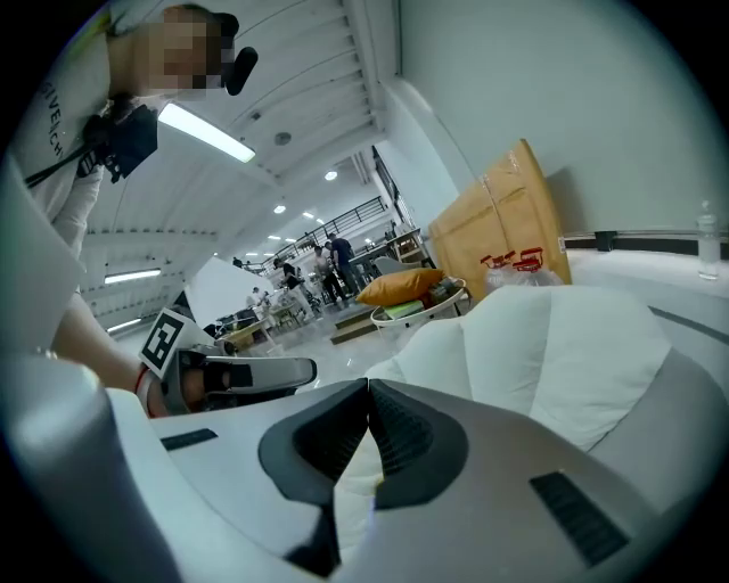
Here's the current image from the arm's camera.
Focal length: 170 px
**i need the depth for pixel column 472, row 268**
157.7 cm.

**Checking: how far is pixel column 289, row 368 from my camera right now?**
14.5 cm.

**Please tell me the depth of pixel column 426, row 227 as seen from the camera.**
277.5 cm.

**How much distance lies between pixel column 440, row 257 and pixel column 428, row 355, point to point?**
237.4 cm.

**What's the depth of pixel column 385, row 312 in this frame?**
100.9 cm.

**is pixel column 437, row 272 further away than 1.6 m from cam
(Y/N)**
N.

